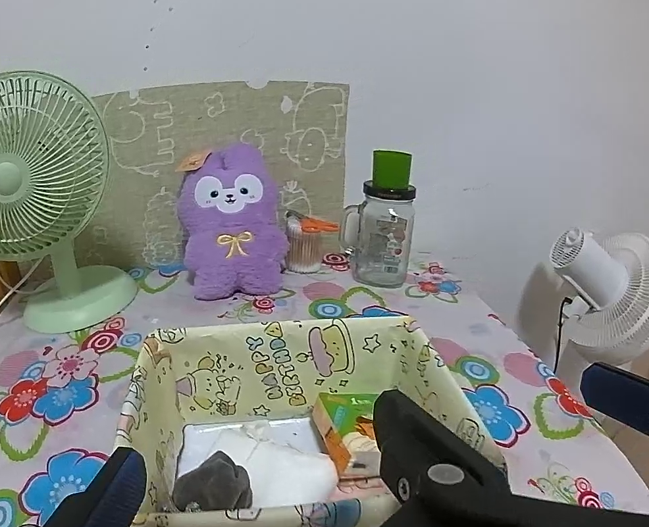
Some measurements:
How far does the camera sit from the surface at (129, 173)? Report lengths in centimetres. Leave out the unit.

56.1

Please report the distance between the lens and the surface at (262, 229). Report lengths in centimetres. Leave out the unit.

52.7

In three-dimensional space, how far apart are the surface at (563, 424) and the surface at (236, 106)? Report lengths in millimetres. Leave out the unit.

583

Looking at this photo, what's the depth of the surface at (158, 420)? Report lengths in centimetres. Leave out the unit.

22.6

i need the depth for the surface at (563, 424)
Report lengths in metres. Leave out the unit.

0.325

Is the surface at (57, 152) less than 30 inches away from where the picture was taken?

Yes.

